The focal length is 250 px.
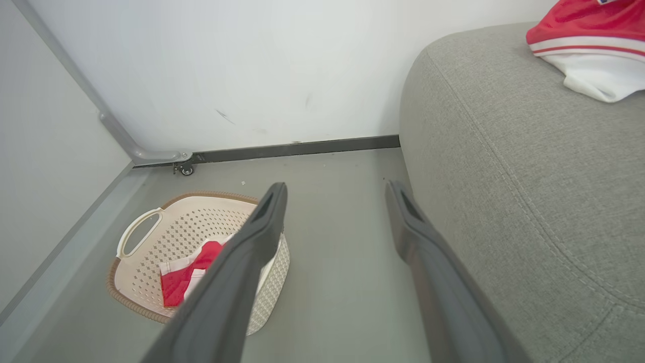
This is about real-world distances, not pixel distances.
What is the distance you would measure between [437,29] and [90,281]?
1000 millimetres

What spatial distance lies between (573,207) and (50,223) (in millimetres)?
916

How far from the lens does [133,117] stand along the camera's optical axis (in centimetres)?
73.6

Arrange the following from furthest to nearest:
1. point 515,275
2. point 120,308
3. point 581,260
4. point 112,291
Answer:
point 120,308 → point 112,291 → point 515,275 → point 581,260

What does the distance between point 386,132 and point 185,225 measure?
57.7 centimetres

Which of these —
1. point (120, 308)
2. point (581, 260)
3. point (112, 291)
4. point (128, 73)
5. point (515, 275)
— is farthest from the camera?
point (128, 73)

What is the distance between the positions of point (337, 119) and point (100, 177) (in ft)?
2.27

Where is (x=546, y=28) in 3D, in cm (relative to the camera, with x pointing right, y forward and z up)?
(25.9, 27.6, 17.4)

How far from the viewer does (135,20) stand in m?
0.54

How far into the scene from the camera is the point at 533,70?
281 millimetres

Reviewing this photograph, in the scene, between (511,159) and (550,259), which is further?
(511,159)

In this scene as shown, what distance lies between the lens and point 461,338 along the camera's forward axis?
0.06 meters

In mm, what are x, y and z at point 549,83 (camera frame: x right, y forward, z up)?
(241, 258, 101)

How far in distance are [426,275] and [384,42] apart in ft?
1.92

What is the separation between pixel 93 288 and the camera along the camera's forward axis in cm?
57.7

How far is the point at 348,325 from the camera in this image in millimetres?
451

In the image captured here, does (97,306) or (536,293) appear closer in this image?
(536,293)

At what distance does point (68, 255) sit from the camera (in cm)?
59.4

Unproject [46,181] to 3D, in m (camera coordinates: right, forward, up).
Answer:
(-0.653, 0.553, -0.008)

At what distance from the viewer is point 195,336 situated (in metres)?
0.05

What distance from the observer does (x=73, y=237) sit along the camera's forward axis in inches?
23.75

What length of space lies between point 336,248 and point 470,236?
0.35 meters

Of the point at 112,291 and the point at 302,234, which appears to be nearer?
the point at 112,291
